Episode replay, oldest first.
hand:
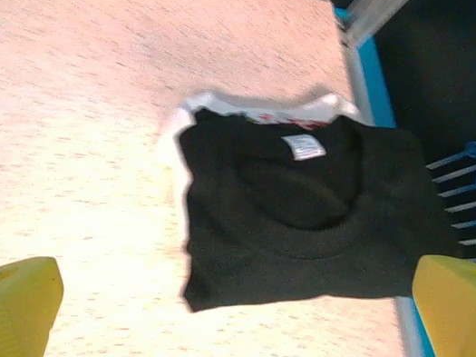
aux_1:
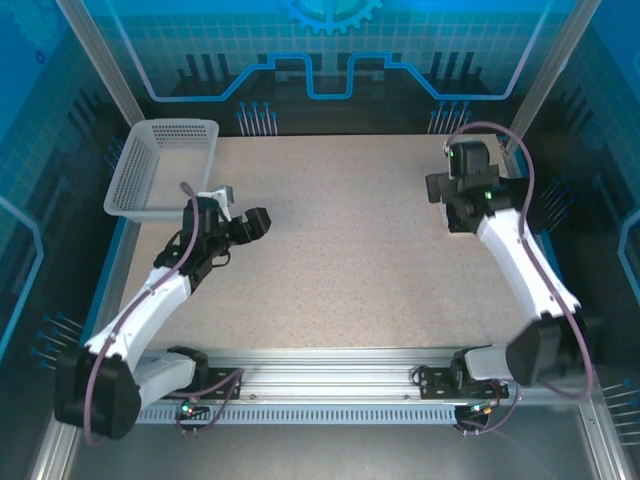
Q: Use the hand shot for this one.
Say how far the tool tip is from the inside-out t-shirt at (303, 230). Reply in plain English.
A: 18.6 cm from the fingertips.
